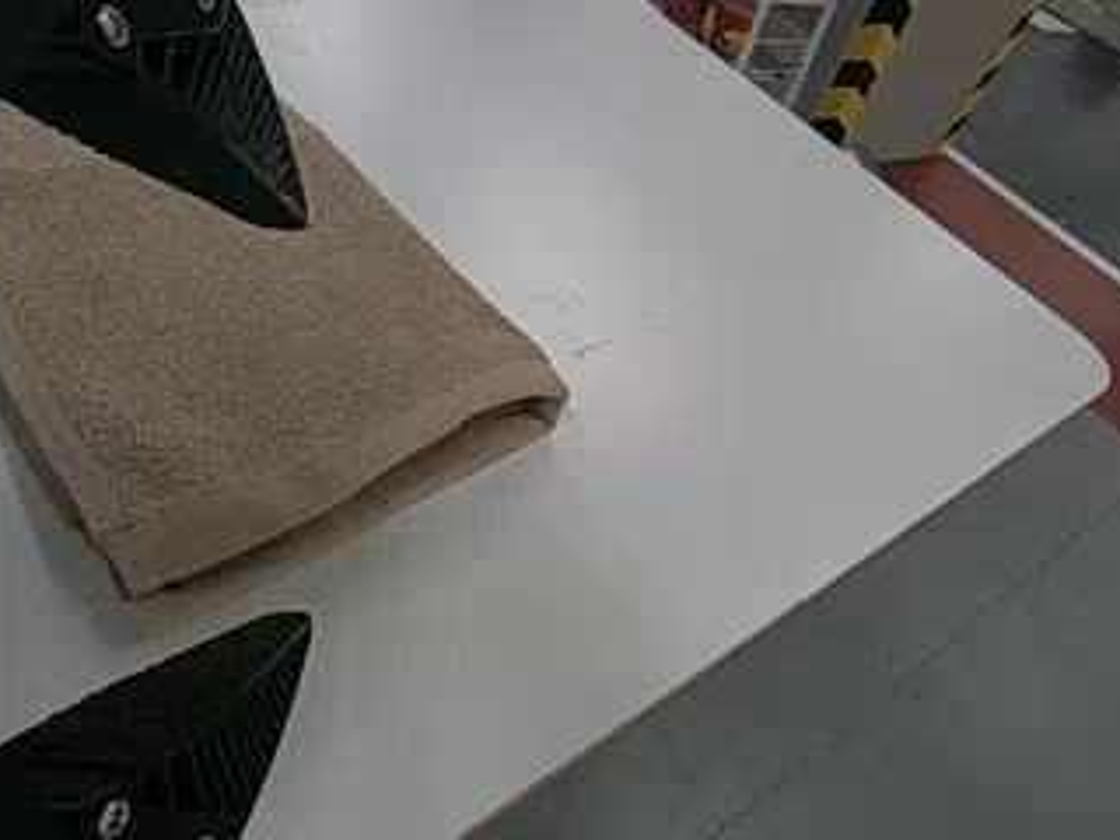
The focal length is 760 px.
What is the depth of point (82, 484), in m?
0.21
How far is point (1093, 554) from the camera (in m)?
1.57
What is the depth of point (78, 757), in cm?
12.2
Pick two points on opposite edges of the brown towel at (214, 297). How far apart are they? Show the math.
Physical size ~ 16.5 cm
Endpoints: (3, 404), (388, 211)
Size in pixels = sqrt((388 - 3)**2 + (404 - 211)**2) = 431 px
